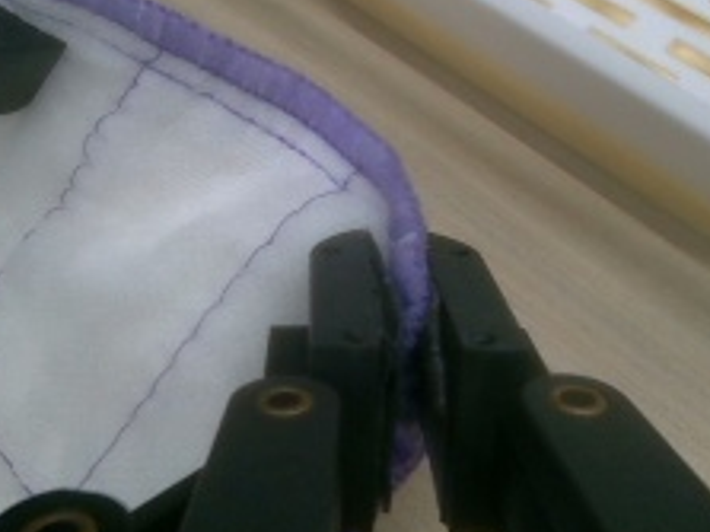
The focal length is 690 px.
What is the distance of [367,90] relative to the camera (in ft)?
0.535

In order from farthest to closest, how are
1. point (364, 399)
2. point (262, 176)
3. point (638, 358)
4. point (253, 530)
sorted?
point (638, 358), point (262, 176), point (364, 399), point (253, 530)

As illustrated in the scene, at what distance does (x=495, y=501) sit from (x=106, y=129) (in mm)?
82

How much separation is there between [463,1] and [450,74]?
0.068 feet

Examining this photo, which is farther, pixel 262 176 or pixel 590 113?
pixel 590 113

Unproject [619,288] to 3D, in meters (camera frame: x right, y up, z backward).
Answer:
(0.053, -0.004, -0.143)

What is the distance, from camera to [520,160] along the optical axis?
6.09 inches

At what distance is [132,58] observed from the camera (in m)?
0.104

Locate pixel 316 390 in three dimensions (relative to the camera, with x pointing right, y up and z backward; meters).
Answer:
(-0.004, -0.013, -0.072)

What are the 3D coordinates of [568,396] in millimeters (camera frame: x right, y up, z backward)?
(21, -13, -71)

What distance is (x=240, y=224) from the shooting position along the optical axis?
11.3cm

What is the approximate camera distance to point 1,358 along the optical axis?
0.405 feet

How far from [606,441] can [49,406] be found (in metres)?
0.093

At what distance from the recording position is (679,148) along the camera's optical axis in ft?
0.438

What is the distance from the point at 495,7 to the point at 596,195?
45 mm

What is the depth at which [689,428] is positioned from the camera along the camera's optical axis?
5.19 inches

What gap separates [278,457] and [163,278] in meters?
0.065

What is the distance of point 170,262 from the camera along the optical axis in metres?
0.119

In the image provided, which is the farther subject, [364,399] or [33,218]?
[33,218]

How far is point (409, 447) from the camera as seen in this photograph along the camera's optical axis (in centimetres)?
9.2

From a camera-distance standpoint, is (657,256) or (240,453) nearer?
(240,453)

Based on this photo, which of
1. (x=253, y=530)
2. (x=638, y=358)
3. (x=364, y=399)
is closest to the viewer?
(x=253, y=530)
